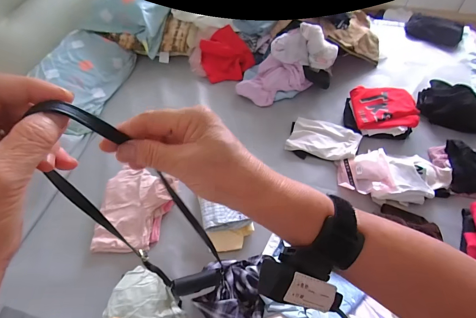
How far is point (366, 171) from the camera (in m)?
0.96
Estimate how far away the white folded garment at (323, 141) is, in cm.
107.5
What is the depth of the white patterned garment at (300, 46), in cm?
116.7
